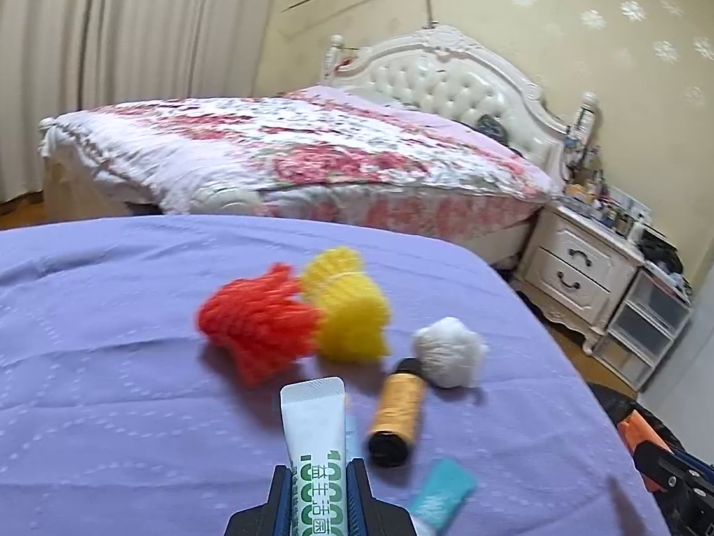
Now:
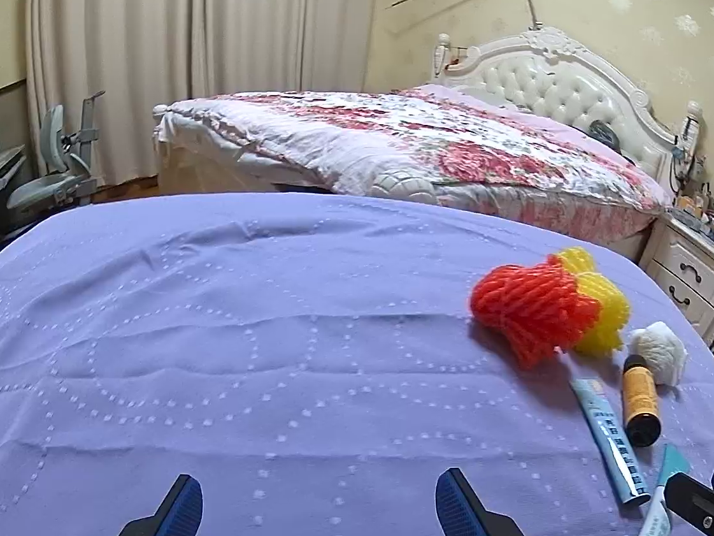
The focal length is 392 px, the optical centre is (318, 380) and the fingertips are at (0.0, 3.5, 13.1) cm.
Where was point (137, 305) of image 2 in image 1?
out of view
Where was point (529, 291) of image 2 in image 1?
[235, 307]
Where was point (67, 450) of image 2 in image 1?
out of view
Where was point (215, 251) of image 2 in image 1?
[10, 291]
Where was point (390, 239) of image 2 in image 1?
[169, 260]
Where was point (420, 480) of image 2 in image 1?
[101, 506]
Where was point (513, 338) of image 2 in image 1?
[236, 356]
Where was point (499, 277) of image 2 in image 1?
[221, 294]
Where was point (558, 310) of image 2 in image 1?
[257, 326]
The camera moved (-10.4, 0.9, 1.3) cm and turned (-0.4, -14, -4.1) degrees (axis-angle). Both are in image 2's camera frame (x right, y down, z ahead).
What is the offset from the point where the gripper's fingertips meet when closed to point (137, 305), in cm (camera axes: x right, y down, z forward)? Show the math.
Match in image 1: out of view, so can't triangulate
Depth by eye ~ 23.3 cm
Right of the camera ~ -11.8 cm
Down from the camera ~ -4.9 cm
Offset = (right, down, depth) - fingertips = (-11.8, -4.9, 23.3) - (0.0, 3.5, 13.1) = (-11.8, -8.4, 10.2) cm
Between the fingers? no
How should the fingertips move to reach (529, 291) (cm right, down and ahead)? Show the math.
Match in image 1: (235, 307)
Lens distortion: too large to triangulate
Depth by eye ~ 18.4 cm
Right of the camera ~ 11.3 cm
Down from the camera ~ -4.8 cm
Offset = (right, down, depth) - fingertips = (11.3, -4.8, 18.4) - (0.0, 3.5, 13.1) = (11.3, -8.3, 5.3) cm
Between the fingers? no
